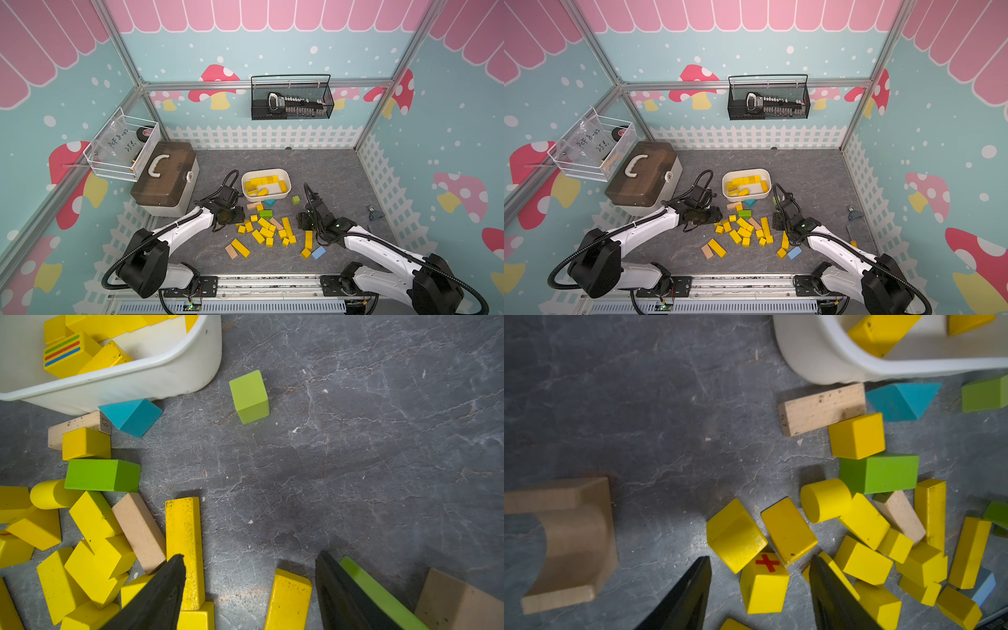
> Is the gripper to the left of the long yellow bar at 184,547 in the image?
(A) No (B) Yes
A
